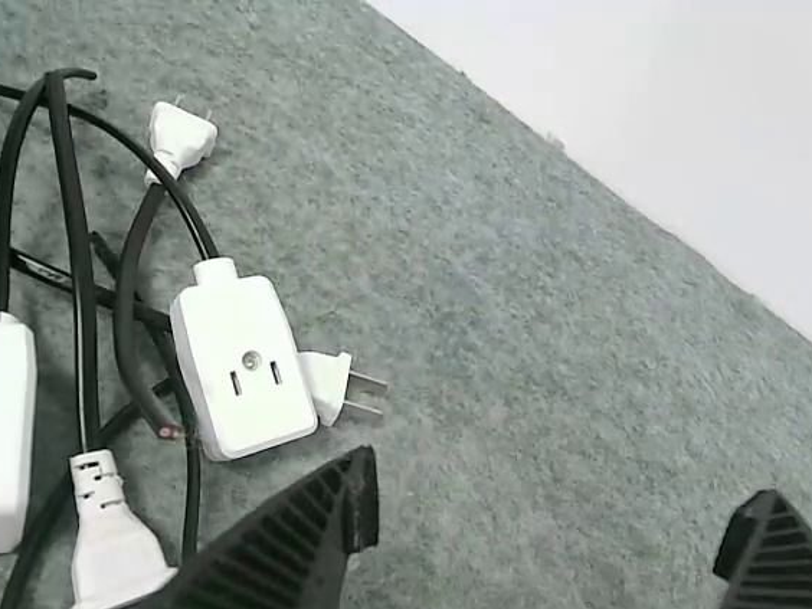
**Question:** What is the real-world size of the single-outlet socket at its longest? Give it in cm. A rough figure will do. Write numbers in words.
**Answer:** six centimetres

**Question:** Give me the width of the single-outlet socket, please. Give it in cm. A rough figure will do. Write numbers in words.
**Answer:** three centimetres

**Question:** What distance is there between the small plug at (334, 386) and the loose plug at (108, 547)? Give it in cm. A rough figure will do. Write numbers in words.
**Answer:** eight centimetres

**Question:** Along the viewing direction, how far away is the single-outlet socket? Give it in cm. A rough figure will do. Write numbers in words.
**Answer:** twenty centimetres

